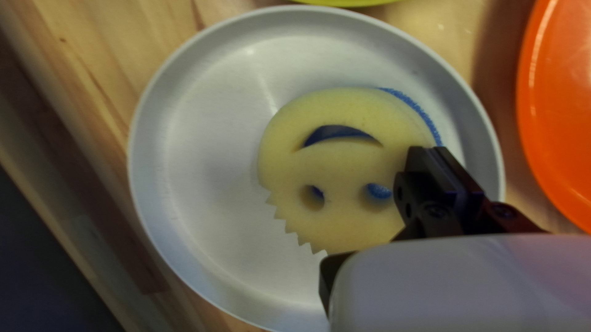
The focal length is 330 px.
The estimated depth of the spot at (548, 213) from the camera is 23 centimeters.
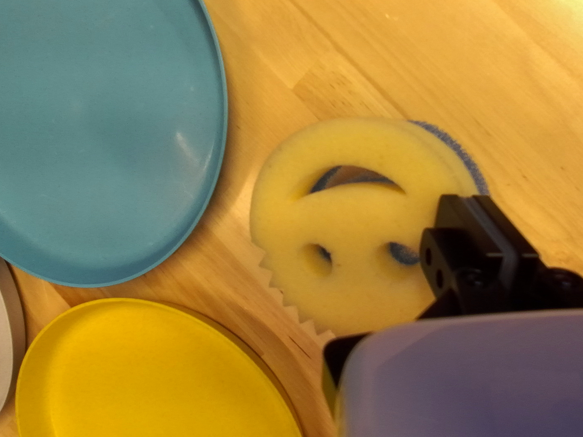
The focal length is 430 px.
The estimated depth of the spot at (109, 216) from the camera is 32 centimeters.
